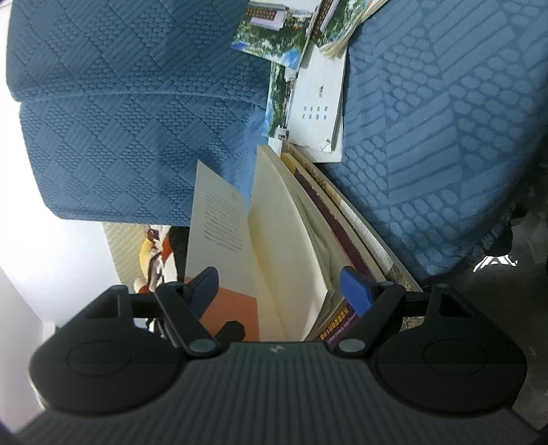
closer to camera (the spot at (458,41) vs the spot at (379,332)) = The spot at (379,332).
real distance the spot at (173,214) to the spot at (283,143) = 0.371m.
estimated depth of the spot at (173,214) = 0.557m.
